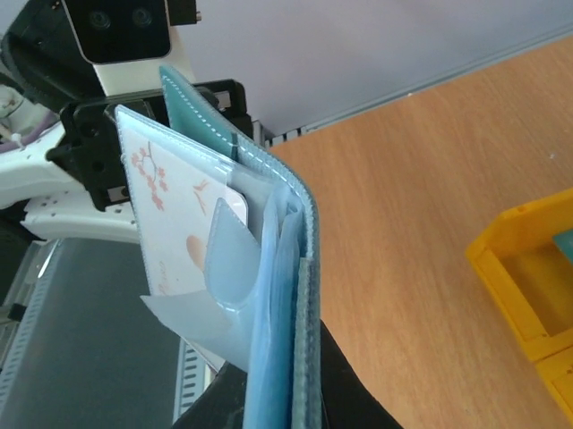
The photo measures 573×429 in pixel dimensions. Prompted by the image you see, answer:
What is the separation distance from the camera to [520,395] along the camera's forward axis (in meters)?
0.318

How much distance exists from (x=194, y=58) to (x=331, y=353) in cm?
62.1

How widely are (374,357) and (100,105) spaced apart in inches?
14.02

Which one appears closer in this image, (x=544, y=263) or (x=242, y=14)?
(x=544, y=263)

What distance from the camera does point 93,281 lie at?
2.091 feet

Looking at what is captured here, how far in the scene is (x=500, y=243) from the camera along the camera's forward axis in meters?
0.360

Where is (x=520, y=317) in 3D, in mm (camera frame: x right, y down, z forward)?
(215, 96, 316)

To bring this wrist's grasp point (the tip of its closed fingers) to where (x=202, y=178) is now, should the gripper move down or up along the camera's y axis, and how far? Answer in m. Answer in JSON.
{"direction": "up", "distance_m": 0.042}

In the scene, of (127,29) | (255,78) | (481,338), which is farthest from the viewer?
(255,78)

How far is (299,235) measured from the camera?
0.070m

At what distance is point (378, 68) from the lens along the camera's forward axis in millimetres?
628

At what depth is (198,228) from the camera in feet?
0.319

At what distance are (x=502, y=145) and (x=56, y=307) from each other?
775 mm

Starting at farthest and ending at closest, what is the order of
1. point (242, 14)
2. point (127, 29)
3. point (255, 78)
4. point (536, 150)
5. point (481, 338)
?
point (255, 78)
point (242, 14)
point (536, 150)
point (481, 338)
point (127, 29)

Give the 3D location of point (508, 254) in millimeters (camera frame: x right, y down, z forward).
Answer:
(244, 46, 378)

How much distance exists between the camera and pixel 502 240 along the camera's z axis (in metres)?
0.358

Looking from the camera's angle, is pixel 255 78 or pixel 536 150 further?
pixel 255 78

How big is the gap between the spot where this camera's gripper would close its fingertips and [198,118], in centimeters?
6.4

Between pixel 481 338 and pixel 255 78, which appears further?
pixel 255 78

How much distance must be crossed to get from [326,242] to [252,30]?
14.16 inches

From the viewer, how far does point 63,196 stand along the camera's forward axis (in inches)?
16.83

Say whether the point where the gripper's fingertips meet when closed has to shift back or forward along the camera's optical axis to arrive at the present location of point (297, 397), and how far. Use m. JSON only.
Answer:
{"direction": "back", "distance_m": 0.042}

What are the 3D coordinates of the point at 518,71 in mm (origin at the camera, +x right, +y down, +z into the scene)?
(350, -210, 519)

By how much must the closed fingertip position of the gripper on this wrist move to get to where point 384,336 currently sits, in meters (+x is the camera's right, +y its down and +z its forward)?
(0.112, 0.106, 0.298)

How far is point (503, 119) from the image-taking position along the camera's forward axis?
0.484m

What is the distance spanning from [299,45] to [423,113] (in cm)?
23.4

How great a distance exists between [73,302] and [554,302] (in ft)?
2.324
